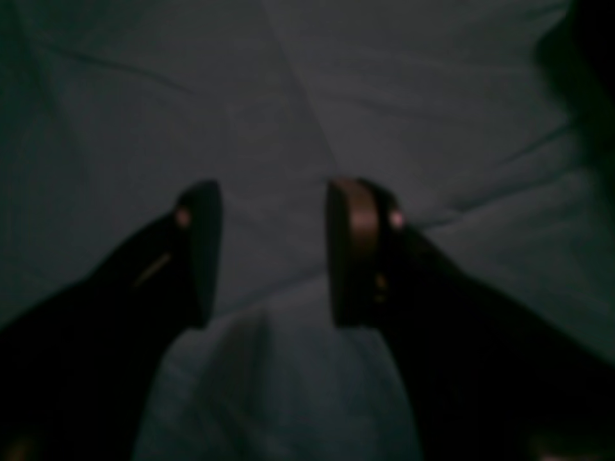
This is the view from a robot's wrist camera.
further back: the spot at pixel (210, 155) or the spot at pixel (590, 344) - the spot at pixel (210, 155)
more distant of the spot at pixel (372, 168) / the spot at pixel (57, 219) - the spot at pixel (57, 219)
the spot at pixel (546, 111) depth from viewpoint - 0.141 m
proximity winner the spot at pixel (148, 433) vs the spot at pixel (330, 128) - the spot at pixel (330, 128)
